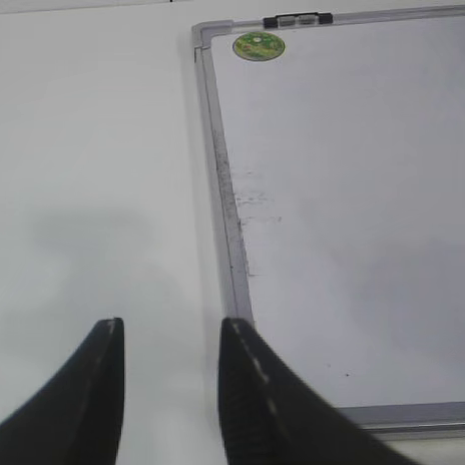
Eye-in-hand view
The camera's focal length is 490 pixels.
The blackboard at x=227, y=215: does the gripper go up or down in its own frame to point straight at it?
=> down
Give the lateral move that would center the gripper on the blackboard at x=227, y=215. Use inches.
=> right 2.0 inches
